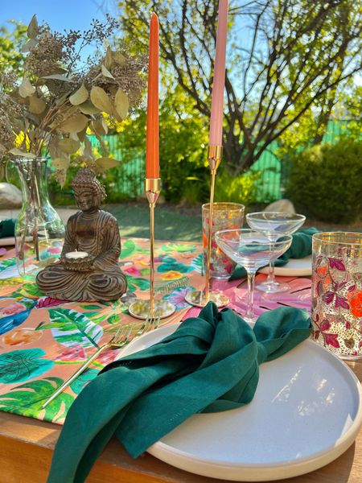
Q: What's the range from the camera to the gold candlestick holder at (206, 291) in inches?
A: 38.2
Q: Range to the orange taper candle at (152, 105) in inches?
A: 33.7
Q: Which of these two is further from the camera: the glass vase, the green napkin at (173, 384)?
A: glass vase
